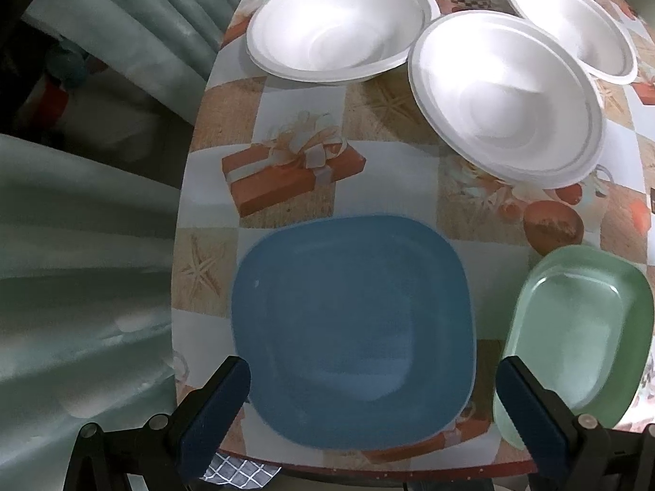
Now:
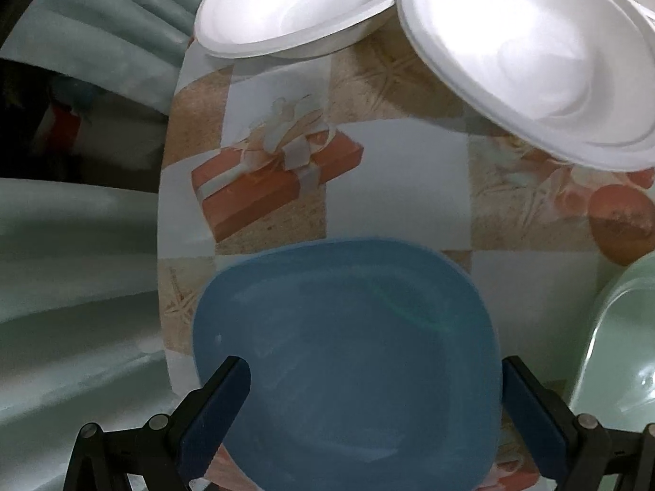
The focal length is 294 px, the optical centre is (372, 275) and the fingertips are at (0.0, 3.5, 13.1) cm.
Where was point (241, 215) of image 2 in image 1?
[266, 198]
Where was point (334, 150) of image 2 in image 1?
[344, 158]
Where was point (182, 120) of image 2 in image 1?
[216, 114]
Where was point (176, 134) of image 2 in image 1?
[209, 125]
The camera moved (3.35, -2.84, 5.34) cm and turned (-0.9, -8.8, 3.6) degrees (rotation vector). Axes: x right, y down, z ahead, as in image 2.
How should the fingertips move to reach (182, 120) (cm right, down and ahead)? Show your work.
In image 1: (216, 114)
Lens distortion: too large to triangulate
Depth by eye ≈ 18.7 cm
Right of the camera ≈ -16.3 cm
Down from the camera ≈ -13.2 cm
From the fingertips = (right, down, depth) − fingertips = (-16.3, -13.2, 18.7) − (0.0, 3.5, 13.1) = (-16.3, -16.7, 5.6) cm
Between the fingers? no
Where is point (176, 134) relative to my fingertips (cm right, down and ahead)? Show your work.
In image 1: (209, 125)
Lens distortion: too large to triangulate
Depth by eye ≈ 18.9 cm
Right of the camera ≈ -16.8 cm
Down from the camera ≈ -12.0 cm
From the fingertips = (right, down, depth) − fingertips = (-16.8, -12.0, 18.9) − (0.0, 3.5, 13.1) = (-16.8, -15.5, 5.8) cm
Between the fingers? no
